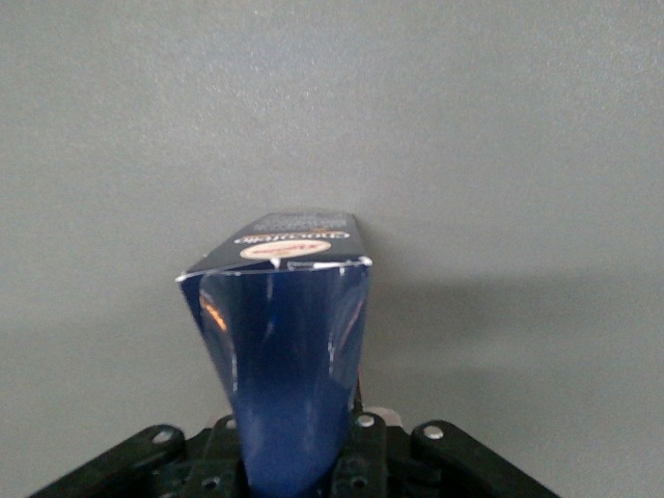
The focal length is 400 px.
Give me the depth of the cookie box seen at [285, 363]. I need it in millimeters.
84 millimeters from the camera.
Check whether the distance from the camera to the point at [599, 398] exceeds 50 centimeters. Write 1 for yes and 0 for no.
0
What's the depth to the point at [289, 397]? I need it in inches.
The depth is 3.4 inches.
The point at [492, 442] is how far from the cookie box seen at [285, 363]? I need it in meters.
Roughly 0.186 meters.
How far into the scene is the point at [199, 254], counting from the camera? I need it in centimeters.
The point at [199, 254] sits about 19.5 centimeters away.
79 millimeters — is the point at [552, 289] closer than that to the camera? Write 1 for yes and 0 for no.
0
